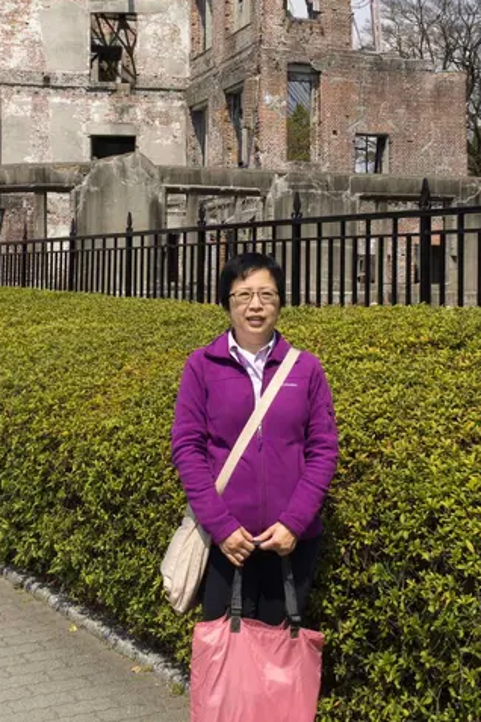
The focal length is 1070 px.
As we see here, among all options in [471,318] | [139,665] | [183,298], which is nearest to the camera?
[139,665]

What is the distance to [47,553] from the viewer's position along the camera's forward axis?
615 centimetres

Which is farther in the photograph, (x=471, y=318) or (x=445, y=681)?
(x=471, y=318)

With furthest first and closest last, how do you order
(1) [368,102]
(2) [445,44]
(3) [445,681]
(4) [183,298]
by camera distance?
(2) [445,44]
(1) [368,102]
(4) [183,298]
(3) [445,681]

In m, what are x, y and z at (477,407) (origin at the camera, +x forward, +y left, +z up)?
(4.39, -0.94, -0.18)

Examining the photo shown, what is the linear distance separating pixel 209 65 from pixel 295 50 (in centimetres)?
464

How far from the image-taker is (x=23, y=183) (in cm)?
2290

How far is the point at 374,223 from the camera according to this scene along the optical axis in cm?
2193

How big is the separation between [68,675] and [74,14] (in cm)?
3516

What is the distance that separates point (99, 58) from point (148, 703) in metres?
37.0

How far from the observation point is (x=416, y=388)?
482 centimetres

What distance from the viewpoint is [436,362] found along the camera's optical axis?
5318 mm

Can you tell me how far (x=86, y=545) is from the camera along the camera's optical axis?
18.3 ft

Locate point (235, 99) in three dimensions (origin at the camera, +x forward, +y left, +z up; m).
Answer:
(34.47, 0.16, 8.58)

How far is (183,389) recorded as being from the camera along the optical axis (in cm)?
393

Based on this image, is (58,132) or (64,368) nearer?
(64,368)

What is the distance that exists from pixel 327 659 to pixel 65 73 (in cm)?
3518

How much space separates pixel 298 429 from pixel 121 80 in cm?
3571

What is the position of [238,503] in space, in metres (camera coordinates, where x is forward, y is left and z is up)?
(3.80, 0.01, -0.49)

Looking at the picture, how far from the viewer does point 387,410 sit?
4.50m

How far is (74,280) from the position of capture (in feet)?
46.6

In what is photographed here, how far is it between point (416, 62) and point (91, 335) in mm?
29465
